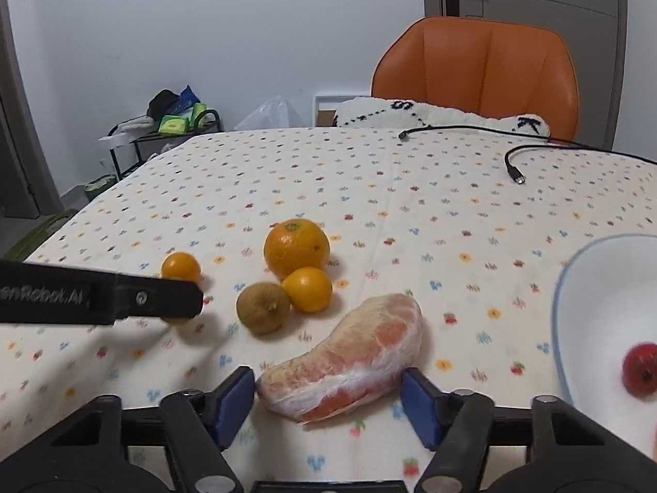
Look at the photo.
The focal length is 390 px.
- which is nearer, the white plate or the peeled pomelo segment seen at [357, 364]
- The peeled pomelo segment.
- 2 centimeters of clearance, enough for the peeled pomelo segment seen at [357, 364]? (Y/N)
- N.
